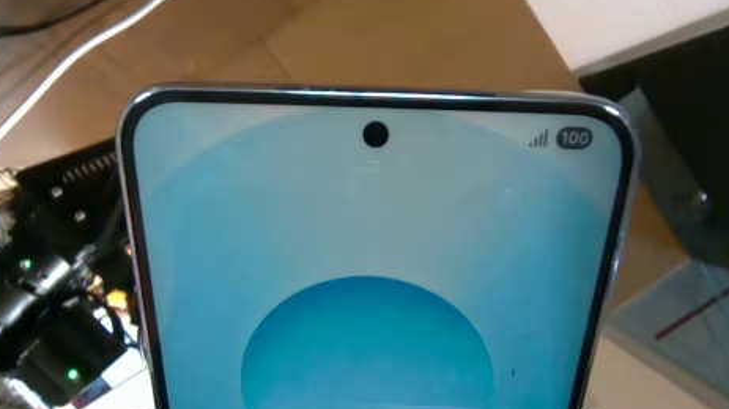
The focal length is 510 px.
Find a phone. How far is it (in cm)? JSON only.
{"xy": [377, 228], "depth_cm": 7.2}
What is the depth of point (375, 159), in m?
0.069
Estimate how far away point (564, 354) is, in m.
0.079
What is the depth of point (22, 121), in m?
0.600
